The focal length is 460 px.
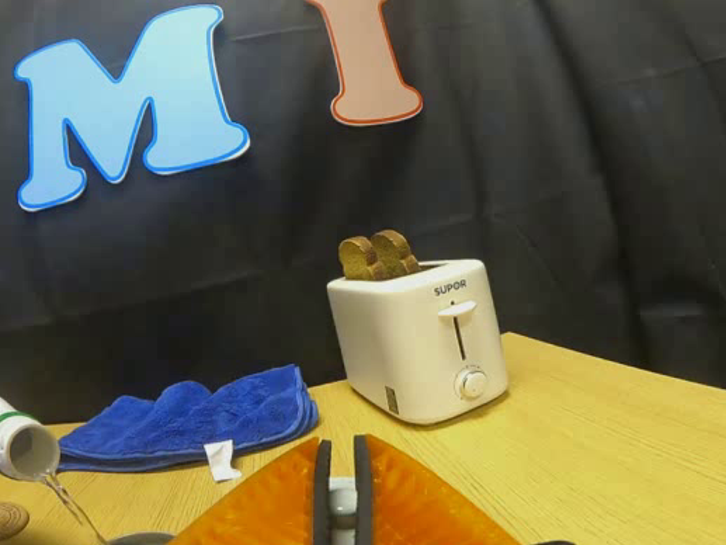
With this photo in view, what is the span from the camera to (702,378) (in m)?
0.49

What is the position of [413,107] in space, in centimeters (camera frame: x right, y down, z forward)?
(9.3, -32.7, 74.1)

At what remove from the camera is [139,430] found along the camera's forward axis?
401 millimetres

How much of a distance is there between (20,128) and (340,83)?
563mm

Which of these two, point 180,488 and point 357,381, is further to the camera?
point 357,381

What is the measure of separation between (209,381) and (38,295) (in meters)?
0.31

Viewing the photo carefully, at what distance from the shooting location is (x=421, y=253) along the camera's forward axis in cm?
72.4

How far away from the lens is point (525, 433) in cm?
34.5

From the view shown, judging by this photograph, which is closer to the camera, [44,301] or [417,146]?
[44,301]

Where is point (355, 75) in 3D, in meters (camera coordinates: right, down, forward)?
(-0.008, -0.387, 0.715)

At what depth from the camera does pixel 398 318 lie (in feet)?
1.33

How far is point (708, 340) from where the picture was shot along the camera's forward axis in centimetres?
48.9

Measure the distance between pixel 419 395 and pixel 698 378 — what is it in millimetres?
437

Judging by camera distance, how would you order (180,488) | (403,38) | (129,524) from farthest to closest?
(403,38) → (180,488) → (129,524)

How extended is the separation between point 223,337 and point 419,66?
63.6 cm

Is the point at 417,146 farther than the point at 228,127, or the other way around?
the point at 417,146

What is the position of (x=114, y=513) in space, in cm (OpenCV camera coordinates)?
(-20.0, 23.2, 28.3)

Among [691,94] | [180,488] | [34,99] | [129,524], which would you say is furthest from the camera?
[34,99]

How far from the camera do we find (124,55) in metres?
0.61

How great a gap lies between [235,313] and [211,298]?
0.142 ft

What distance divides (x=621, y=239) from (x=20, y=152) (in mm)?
979

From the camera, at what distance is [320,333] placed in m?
0.67

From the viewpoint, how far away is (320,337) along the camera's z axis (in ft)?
2.19
